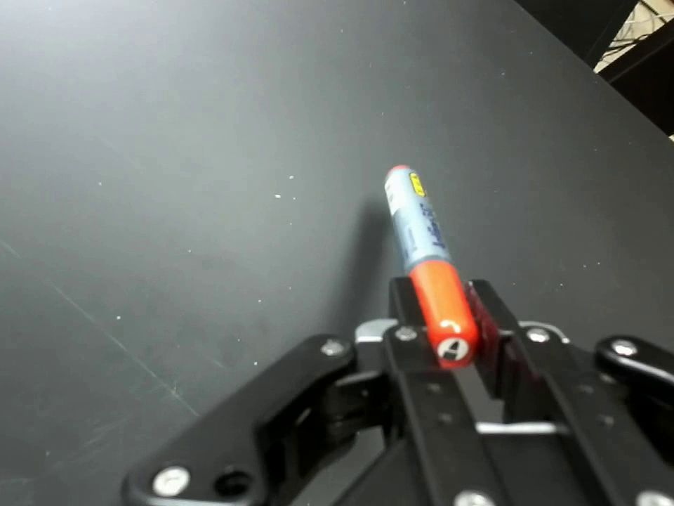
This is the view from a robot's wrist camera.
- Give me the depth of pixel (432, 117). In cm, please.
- about 30.3 cm
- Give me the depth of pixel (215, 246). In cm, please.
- about 25.5 cm
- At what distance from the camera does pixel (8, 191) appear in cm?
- about 23.6 cm
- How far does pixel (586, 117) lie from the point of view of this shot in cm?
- about 33.6 cm
